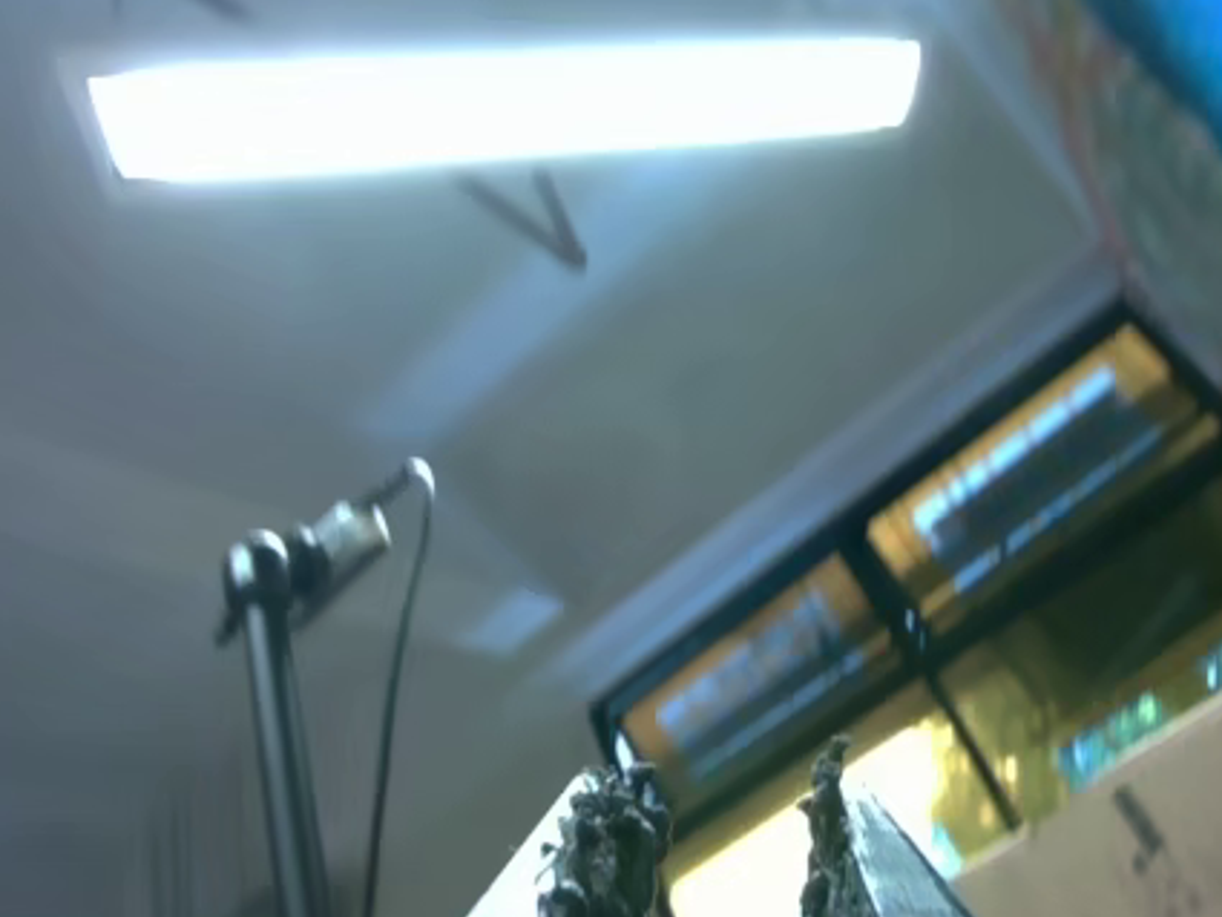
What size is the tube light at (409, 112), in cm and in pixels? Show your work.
True span ≈ 123.1 cm
Opposite edges: (100, 126), (913, 91)
Apparent span = √((913 - 100)² + (126 - 91)²) = 814 px
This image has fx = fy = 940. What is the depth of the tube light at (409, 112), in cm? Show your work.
Distance from the camera = focal length · true span / apparent span = 940 · 123.1 / 814 = 142.2 cm
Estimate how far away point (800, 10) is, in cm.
199.1
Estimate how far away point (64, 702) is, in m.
2.549
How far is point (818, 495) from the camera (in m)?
3.269
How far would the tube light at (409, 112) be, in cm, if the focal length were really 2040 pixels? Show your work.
Distance from the camera = focal length · true span / apparent span = 2040 · 123.1 / 814 = 308.5 cm
